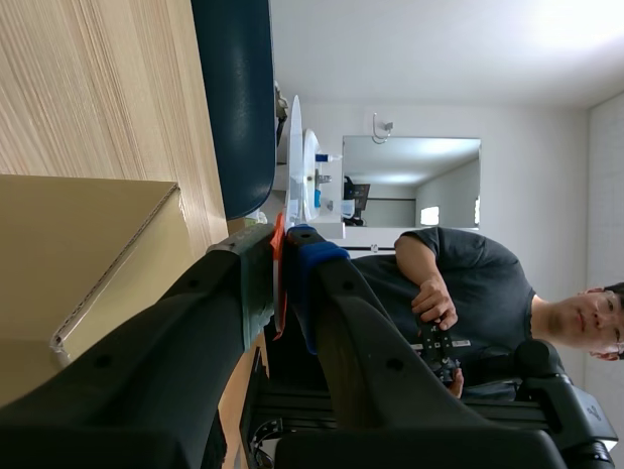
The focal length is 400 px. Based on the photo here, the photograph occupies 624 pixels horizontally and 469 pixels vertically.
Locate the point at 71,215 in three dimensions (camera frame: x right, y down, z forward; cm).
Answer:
(-10.0, -0.8, 16.5)

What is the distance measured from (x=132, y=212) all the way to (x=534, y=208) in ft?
9.939

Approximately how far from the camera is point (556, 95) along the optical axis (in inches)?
97.16

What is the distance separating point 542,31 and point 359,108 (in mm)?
1304

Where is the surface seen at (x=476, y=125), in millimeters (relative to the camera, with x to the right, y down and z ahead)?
(1165, -772, 2749)

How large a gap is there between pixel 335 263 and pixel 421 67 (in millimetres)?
2412

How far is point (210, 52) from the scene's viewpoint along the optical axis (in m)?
0.527

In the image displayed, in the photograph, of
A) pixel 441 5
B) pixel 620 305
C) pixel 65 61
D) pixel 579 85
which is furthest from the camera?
pixel 579 85

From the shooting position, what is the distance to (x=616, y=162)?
2.389 metres

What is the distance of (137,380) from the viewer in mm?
61

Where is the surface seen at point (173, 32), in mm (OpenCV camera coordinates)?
(-146, -213, 413)

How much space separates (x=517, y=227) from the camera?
272.9 centimetres

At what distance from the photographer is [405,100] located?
2.722m

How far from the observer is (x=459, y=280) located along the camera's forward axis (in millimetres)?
1086

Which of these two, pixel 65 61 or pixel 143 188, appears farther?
pixel 65 61

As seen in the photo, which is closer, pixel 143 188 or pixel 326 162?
pixel 143 188

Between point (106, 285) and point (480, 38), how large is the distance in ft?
7.147

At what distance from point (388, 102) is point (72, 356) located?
2906 millimetres

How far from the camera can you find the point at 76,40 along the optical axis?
26.5 cm

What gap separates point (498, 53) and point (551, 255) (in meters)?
1.471

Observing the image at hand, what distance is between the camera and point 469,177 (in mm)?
2886

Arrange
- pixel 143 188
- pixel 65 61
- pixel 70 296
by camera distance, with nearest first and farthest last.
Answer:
pixel 70 296
pixel 143 188
pixel 65 61

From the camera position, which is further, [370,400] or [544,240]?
[544,240]
